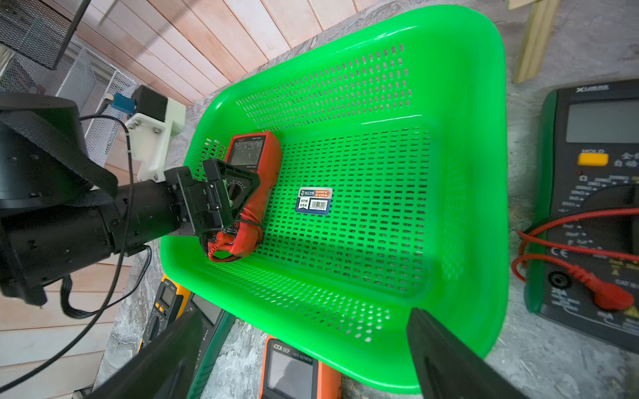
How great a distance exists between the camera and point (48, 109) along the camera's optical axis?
0.135m

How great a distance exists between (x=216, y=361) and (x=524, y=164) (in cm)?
43.3

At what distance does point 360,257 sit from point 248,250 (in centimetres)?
14.6

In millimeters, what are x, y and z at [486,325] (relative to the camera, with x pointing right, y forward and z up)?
(91, 113, -61)

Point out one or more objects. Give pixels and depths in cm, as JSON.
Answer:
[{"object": "green basket", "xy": [484, 145], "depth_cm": 13.5}]

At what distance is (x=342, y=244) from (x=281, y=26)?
16.64 inches

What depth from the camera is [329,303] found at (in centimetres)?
21.0

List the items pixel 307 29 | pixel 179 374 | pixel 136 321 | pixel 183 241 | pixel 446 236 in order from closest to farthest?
1. pixel 179 374
2. pixel 446 236
3. pixel 183 241
4. pixel 307 29
5. pixel 136 321

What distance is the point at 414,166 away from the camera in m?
0.247

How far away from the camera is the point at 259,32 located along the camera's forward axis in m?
0.466

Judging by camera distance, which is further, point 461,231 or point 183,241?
point 183,241

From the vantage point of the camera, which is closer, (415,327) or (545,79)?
(415,327)

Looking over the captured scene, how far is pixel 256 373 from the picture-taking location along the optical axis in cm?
28.5

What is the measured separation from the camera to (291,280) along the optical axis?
0.265 m

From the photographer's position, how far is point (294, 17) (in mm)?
426

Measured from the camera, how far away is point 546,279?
0.146 m

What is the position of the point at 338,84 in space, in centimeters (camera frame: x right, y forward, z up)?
(3.8, 26.3, 12.3)

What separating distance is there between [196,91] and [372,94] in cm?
57.5
